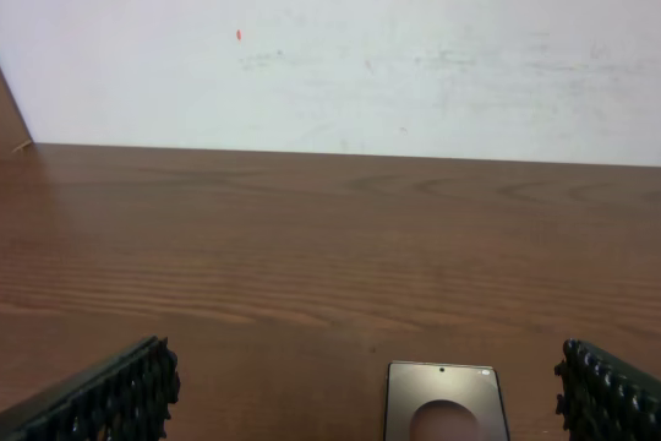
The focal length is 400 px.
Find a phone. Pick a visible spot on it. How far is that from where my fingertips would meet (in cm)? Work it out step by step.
Where the fingertips would meet: pixel (372, 361), depth ≈ 9.5 cm
Phone: pixel (442, 402), depth ≈ 26.1 cm
Ahead = object depth − fingertip depth = 26.1 − 9.5 = 16.6 cm
Right of the fingertips ≈ 4.4 cm
Down from the fingertips ≈ 8.6 cm
Distance = √(ahead² + right² + down²) = √(16.6² + 4.4² + 8.6²) = 19.2 cm
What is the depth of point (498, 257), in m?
0.405
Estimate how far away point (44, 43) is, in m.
0.535
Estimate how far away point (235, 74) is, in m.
0.552
